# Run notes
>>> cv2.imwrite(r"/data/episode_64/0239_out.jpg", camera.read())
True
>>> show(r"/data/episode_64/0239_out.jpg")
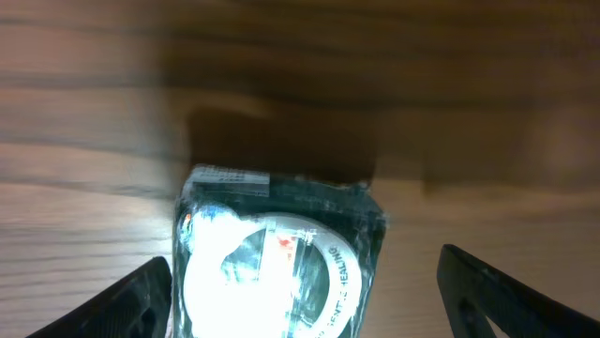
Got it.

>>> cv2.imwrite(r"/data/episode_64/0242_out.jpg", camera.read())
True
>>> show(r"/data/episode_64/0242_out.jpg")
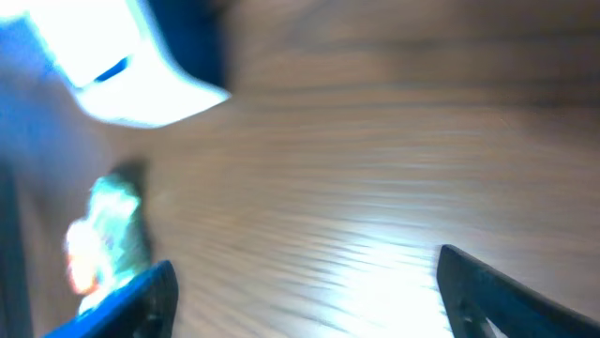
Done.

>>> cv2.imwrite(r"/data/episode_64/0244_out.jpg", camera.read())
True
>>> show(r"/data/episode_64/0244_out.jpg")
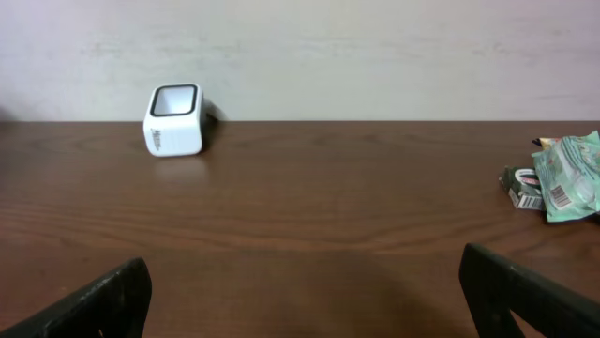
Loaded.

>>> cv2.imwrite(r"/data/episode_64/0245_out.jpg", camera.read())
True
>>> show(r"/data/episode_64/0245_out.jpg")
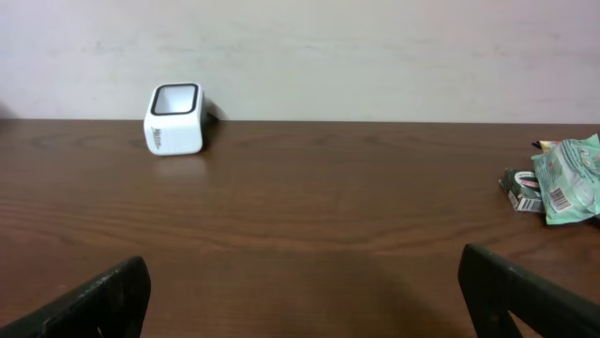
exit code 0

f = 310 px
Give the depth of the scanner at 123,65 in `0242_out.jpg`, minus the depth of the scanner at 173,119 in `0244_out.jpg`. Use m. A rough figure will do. -0.29 m.
